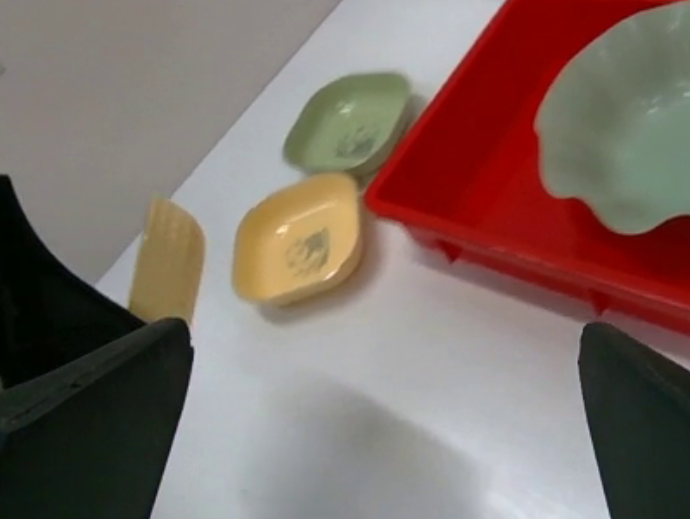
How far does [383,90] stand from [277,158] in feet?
0.507

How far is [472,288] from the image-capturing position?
1.904ft

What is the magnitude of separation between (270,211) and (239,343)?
5.75 inches

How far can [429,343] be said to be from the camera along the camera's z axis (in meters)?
0.570

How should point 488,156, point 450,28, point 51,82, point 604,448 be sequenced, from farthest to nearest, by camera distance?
point 450,28 > point 51,82 > point 488,156 > point 604,448

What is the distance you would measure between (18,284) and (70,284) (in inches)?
0.87

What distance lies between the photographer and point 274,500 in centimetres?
55.7

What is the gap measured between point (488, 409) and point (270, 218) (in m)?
0.332

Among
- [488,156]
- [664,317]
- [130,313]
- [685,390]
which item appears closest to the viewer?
[685,390]

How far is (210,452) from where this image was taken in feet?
2.026

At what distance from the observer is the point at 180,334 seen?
15.0 centimetres

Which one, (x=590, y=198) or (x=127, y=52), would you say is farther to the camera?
(x=127, y=52)

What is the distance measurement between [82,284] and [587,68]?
44.3 centimetres

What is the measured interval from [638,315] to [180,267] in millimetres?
320

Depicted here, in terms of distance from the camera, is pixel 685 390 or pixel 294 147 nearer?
pixel 685 390

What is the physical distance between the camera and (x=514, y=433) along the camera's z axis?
1.600 ft

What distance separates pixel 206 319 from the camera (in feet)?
2.381

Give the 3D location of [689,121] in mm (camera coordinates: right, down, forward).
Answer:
(283, -113, 531)

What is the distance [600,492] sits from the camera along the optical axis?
0.435 meters

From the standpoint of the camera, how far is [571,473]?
0.451 meters

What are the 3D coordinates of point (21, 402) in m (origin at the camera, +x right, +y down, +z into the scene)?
(-0.045, 0.020, 0.100)

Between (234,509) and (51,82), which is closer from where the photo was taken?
(234,509)

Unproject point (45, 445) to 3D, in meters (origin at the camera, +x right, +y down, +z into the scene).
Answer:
(-0.040, 0.025, 0.096)
